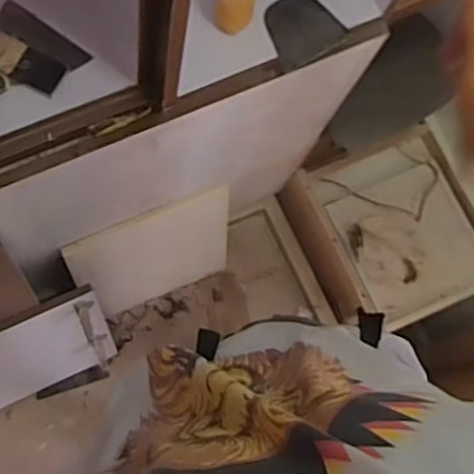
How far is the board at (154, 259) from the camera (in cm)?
133.4
